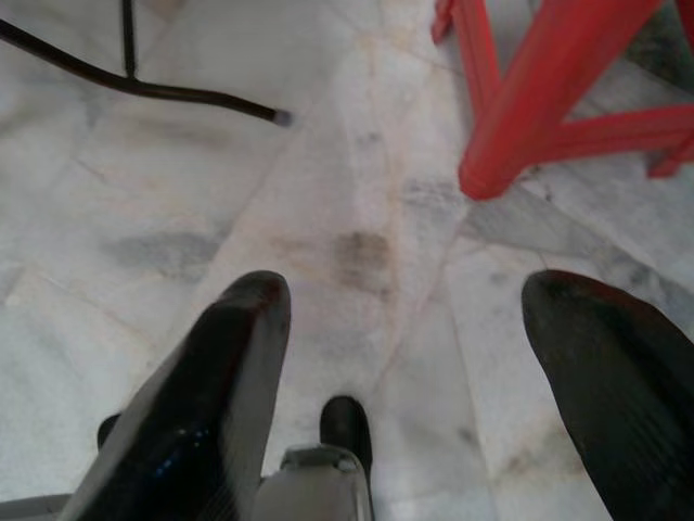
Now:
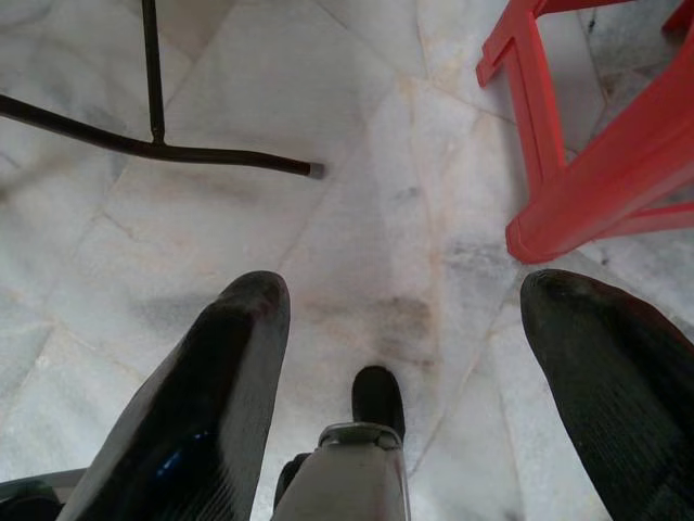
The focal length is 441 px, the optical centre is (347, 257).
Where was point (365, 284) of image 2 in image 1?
[328, 221]
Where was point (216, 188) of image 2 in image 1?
[187, 136]
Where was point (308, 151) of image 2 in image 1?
[276, 100]
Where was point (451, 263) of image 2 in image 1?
[408, 200]
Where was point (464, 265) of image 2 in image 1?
[420, 202]
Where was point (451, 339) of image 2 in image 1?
[408, 269]
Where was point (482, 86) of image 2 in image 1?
[435, 43]
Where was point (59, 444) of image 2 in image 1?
[26, 378]
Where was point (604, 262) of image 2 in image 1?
[548, 197]
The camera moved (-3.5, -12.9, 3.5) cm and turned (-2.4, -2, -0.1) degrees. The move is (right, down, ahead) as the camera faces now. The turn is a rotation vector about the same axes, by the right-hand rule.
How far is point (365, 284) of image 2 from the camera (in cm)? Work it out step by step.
Same point in image 1: (328, 221)
Lens distortion: small
Without the rotation = (328, 221) rotated by (2.4, 2, 0.1) degrees = (343, 202)
Disparity in y = 202 - 284 = -82 px
Pixels from centre = 202 - 257 = -55 px
Depth = (focal length * move down - pixels from centre * move ahead) / disparity = (441 * (-12.9) - (-55) * 3.5) / (-82) = (-5688.9 - (-192.5)) / (-82) = -5496.4 / (-82) = 67.0 cm
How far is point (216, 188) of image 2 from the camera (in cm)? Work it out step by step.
Same point in image 1: (187, 136)
Lens distortion: small
Without the rotation = (187, 136) rotated by (2.4, 2, 0.1) degrees = (203, 117)
Disparity in y = 117 - 188 = -71 px
Pixels from centre = 117 - 257 = -140 px
Depth = (focal length * move down - pixels from centre * move ahead) / disparity = (441 * (-12.9) - (-140) * 3.5) / (-71) = (-5688.9 - (-490)) / (-71) = -5198.9 / (-71) = 73.2 cm
